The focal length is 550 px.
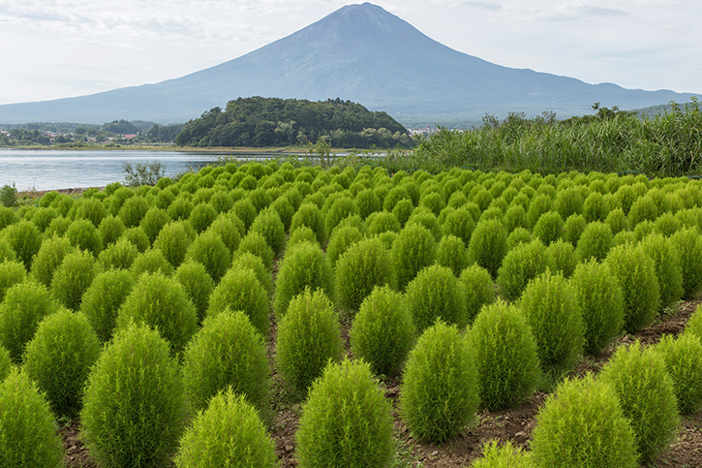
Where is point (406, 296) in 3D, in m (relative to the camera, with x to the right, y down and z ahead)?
(0.59, 0.66, 5.93)

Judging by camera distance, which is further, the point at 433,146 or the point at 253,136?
the point at 253,136

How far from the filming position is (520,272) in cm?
655

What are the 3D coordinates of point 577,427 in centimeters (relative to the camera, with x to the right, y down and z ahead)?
(134, 114, 334)

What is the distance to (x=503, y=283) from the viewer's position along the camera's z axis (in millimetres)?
6707

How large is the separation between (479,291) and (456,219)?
2.97m

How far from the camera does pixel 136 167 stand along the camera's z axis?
20436 mm

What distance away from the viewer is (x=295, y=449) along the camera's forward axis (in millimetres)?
4031

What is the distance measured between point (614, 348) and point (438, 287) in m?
1.97

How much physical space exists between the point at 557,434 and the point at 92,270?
5573mm

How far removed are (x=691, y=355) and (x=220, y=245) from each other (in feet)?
18.3

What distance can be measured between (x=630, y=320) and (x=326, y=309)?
11.3ft

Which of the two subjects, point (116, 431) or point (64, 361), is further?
point (64, 361)

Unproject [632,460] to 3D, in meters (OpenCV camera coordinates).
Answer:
(1.68, 1.34, 3.37)

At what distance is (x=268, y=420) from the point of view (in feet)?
14.6

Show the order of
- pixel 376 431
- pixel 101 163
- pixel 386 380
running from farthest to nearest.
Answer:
pixel 101 163
pixel 386 380
pixel 376 431

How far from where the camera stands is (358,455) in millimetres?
3420

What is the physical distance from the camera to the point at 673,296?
651cm

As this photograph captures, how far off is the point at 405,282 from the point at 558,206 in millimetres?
4530

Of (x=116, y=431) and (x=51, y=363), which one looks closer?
(x=116, y=431)

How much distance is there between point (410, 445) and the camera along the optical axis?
13.8 feet

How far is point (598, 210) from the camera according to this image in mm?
10310

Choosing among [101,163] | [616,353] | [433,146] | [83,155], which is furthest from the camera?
[83,155]
